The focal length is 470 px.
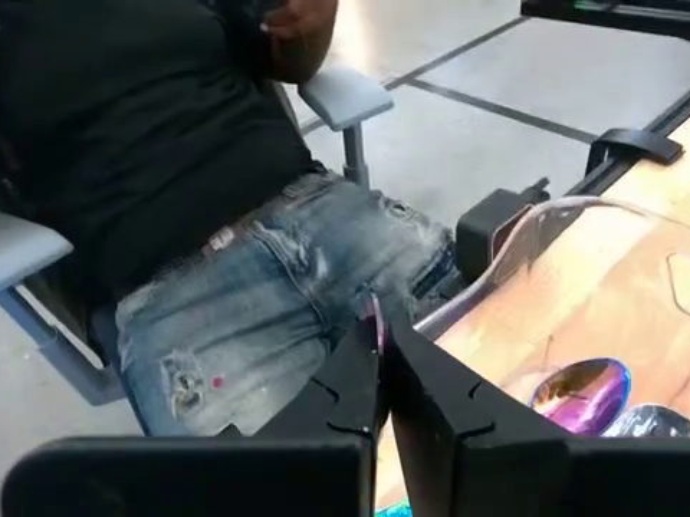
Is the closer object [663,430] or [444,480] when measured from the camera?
[444,480]

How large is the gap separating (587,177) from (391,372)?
0.357 meters

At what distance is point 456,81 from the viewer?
241.7 cm

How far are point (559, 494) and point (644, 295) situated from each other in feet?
0.993

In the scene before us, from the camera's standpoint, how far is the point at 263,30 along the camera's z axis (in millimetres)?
618

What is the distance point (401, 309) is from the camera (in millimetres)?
579

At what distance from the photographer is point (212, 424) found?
0.496 meters

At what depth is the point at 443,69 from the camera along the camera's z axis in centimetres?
253.4

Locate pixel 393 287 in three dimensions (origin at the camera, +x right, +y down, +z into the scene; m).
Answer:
(0.060, 0.037, 0.582)

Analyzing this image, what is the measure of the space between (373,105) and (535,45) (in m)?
2.365

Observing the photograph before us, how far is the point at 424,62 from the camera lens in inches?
103.44

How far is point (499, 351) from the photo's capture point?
27.6 centimetres

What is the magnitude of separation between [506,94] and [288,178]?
1.928 metres

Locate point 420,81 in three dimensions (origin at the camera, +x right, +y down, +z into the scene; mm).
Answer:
(400, -947, 2482)

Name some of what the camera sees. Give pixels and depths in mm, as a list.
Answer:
- person (196, 187): 581 mm
- iridescent spoon (587, 391): 225 mm

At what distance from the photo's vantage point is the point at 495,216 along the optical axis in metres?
0.286

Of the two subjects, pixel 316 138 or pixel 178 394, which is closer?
pixel 178 394

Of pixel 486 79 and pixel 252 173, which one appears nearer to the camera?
pixel 252 173
